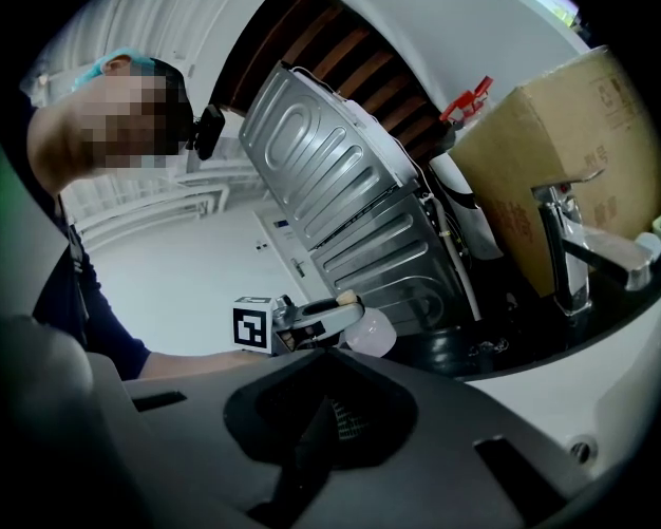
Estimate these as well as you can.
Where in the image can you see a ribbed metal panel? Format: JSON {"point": [360, 206]}
